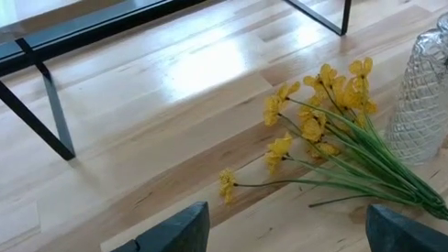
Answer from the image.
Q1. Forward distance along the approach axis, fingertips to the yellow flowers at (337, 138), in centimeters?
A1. 22.0 cm

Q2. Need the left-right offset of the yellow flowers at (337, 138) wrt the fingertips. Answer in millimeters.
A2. Right 68 mm

